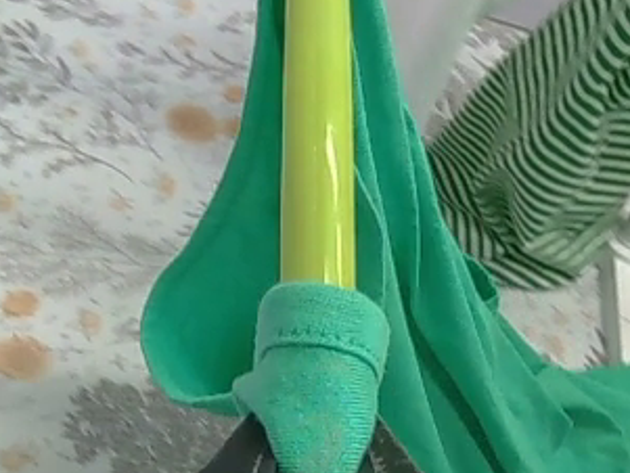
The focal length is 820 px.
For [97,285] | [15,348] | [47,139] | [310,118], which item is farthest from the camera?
[47,139]

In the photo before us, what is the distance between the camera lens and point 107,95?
0.657 m

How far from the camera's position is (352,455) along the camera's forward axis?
4.51 inches

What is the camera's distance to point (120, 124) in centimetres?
64.4

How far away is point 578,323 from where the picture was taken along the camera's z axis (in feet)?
2.222

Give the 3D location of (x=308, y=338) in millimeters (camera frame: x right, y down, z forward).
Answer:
(-1, 15, 120)

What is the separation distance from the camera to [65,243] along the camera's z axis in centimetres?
56.8

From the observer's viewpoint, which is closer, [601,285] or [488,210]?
[488,210]

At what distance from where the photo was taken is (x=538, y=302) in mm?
677

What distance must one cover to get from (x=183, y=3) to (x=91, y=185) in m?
0.223

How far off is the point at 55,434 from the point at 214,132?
11.05 inches

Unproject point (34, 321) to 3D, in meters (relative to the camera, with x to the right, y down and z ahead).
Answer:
(-0.180, 0.055, 0.527)

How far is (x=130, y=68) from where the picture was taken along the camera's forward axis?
68.1cm

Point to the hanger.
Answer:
(317, 70)

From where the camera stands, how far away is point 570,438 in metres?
0.543

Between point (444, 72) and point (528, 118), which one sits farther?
point (528, 118)

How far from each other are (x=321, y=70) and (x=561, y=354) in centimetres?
55.4

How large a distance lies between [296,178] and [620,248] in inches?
24.78
